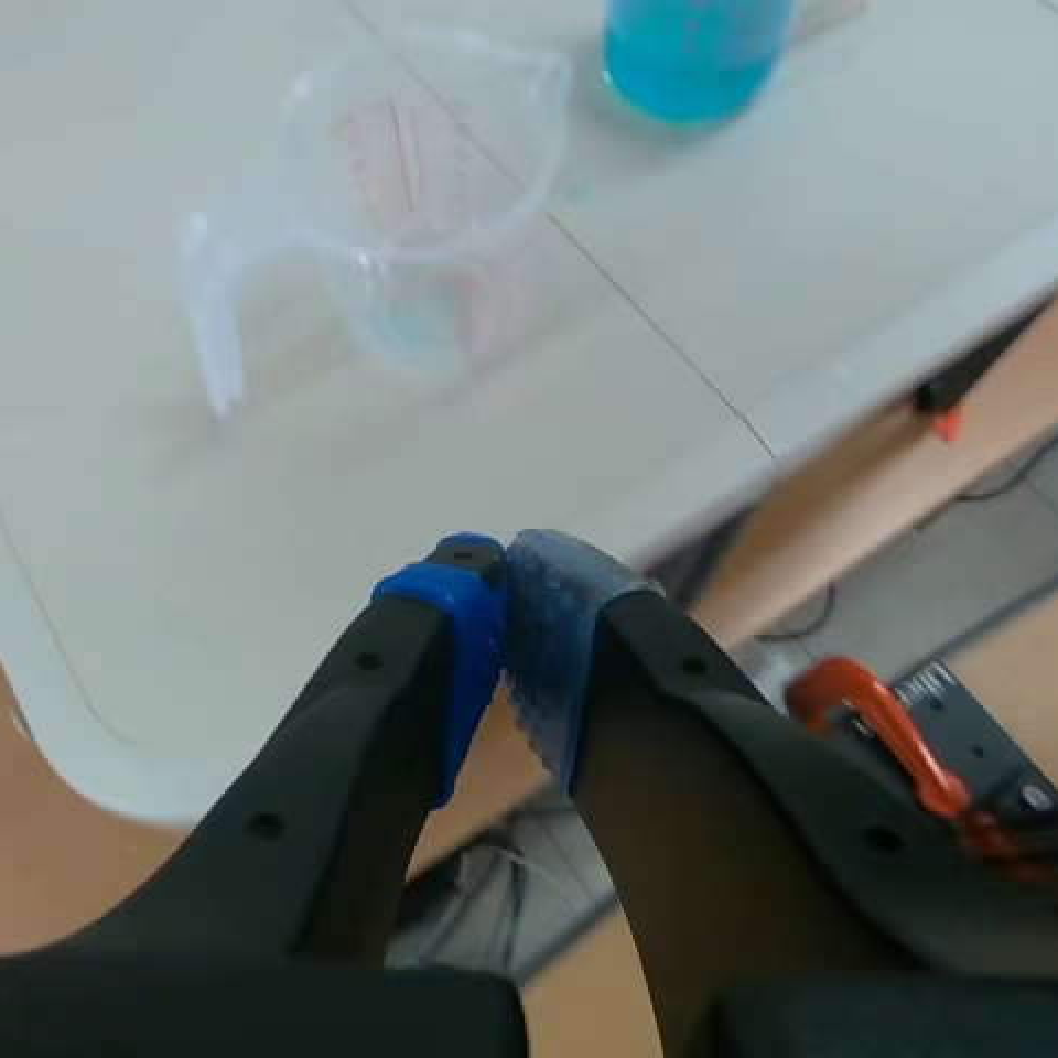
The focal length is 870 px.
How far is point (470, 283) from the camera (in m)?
0.348
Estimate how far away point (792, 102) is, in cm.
37.5
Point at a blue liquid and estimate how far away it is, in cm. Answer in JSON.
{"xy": [686, 60], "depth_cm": 34.8}
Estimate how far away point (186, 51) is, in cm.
41.5
